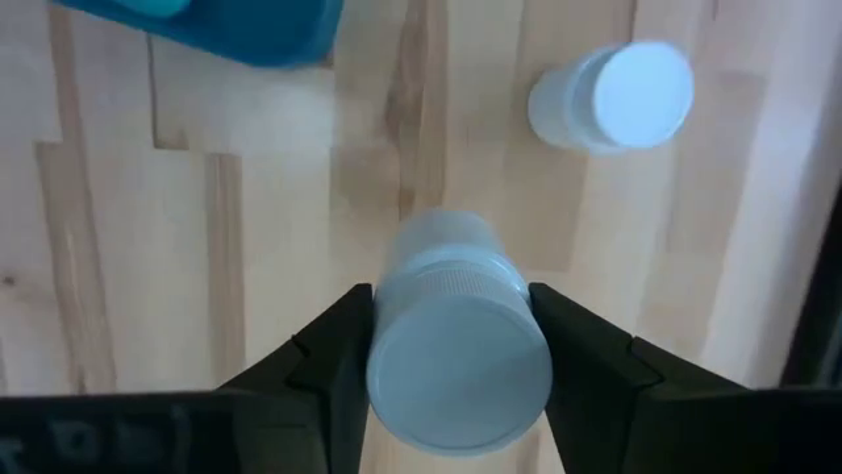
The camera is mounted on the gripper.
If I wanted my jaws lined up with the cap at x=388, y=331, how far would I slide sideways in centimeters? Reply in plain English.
The left/right gap between the gripper fingers and the cap measures 1.5 cm to the left.

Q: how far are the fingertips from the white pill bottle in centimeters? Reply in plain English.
The distance separating the white pill bottle from the fingertips is 3.3 cm.

